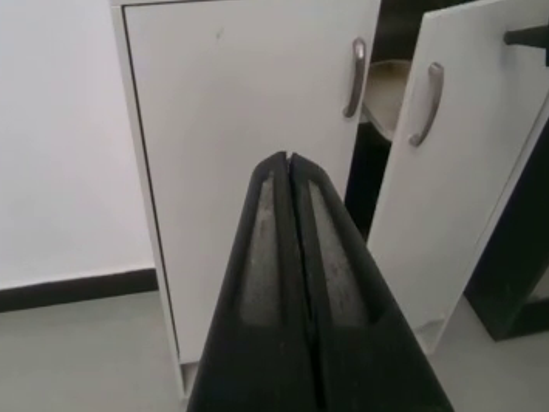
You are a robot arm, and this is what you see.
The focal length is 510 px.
Input: What distance is the spot at pixel (81,336) from the camera at?
1. 96 in
2. 66 in
3. 46 in
Output: 3
Input: How far away does the spot at pixel (143,346) sit from the point where this was shot?
1. 76 in
2. 46 in
Output: 2
Input: Estimate the camera's range to the spot at pixel (104,327).
1. 47 in
2. 81 in
Output: 1
Input: What distance is there between the spot at pixel (36,116) and the spot at pixel (421,92)?
1. 17 in
2. 26 in
Output: 2
